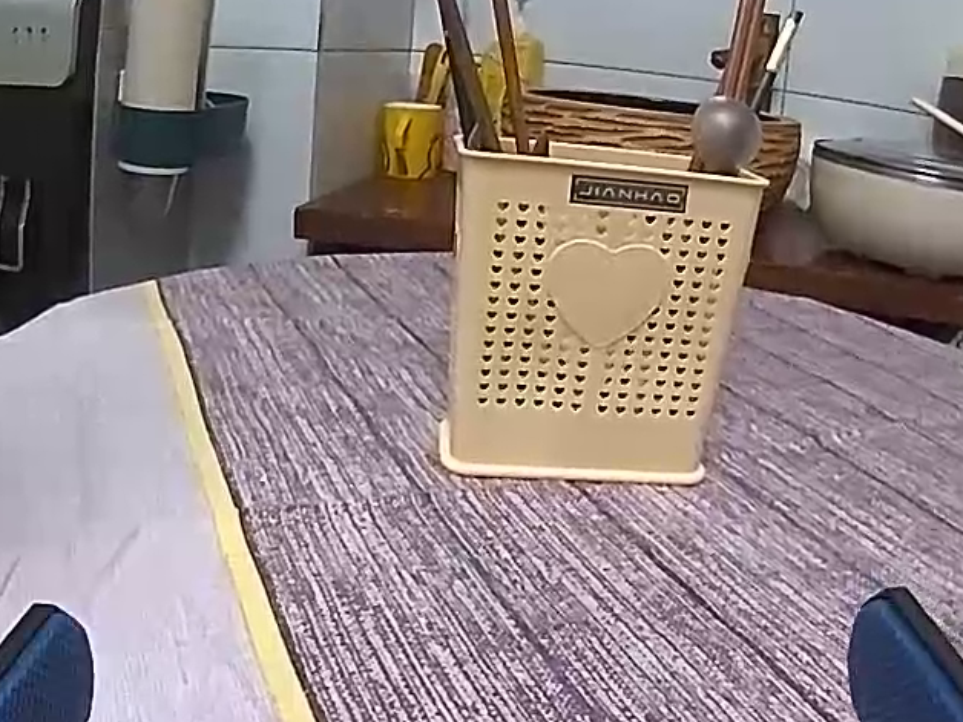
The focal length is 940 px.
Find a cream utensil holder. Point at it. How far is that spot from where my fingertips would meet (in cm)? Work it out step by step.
Where the fingertips would meet: at (466, 580), depth ~ 13.1 cm
Cream utensil holder: at (597, 264), depth ~ 41.8 cm
Ahead = object depth - fingertip depth = 41.8 - 13.1 = 28.7 cm
Right of the fingertips ~ 5.8 cm
Down from the fingertips ~ -6.7 cm
Total distance = sqrt(ahead**2 + right**2 + down**2) = sqrt(28.7**2 + 5.8**2 + (-6.7)**2) = 30.0 cm
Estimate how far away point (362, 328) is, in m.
0.642
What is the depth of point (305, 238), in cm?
108.9
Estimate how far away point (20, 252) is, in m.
0.941
